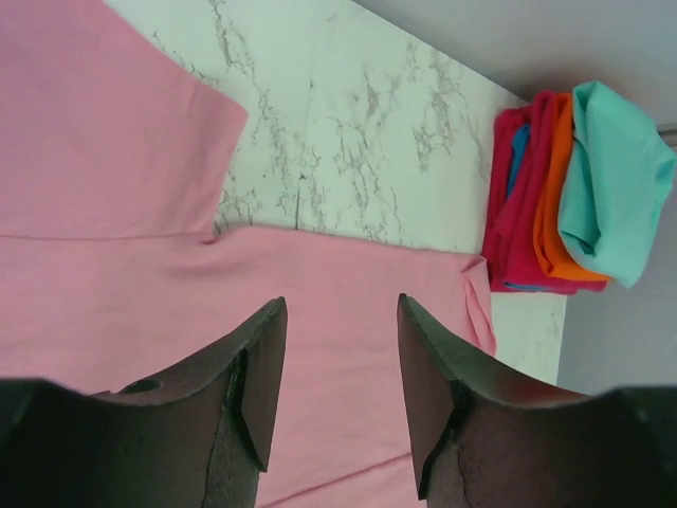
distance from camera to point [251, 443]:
9.4 cm
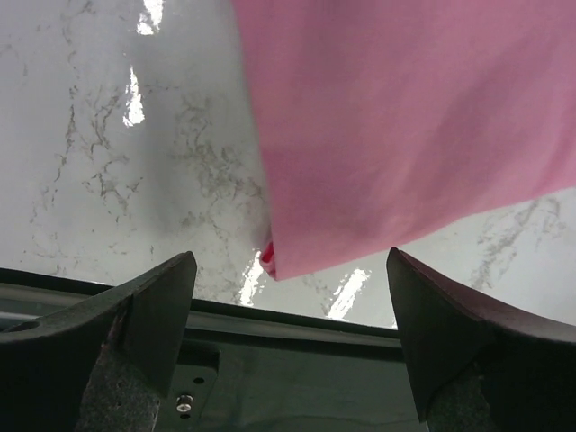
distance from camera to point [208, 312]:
19.7 cm
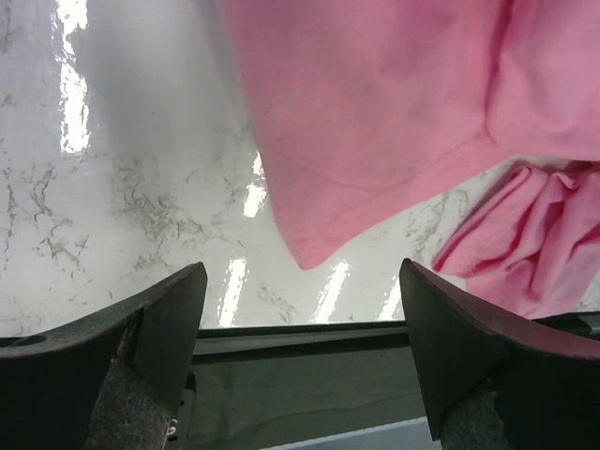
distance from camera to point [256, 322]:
23.2 cm
